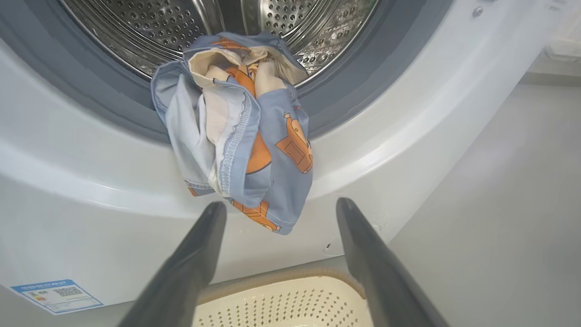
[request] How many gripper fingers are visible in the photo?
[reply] Two gripper fingers.
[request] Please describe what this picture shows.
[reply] A gripper is positioned before the open drum of a white washing machine or dryer, with a bundle of blue patterned fabric at the opening and a cream-coloured perforated basket below.
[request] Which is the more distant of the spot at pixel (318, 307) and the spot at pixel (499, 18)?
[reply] spot at pixel (318, 307)
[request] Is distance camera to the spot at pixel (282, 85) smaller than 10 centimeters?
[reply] No
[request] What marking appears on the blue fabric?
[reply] The blue fabric is printed with orange cartoon-like figures.
